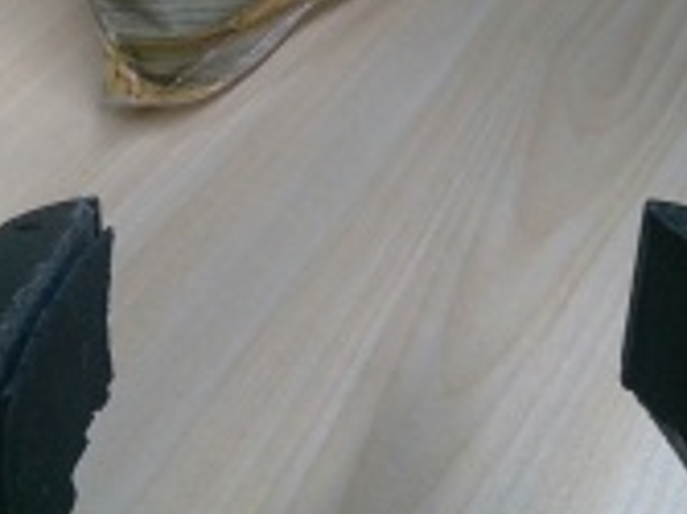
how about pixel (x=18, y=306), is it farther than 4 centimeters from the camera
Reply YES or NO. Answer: YES
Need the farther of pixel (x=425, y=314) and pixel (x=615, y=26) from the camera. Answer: pixel (x=615, y=26)
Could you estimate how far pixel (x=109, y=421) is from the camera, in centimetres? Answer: roughly 16.0 centimeters
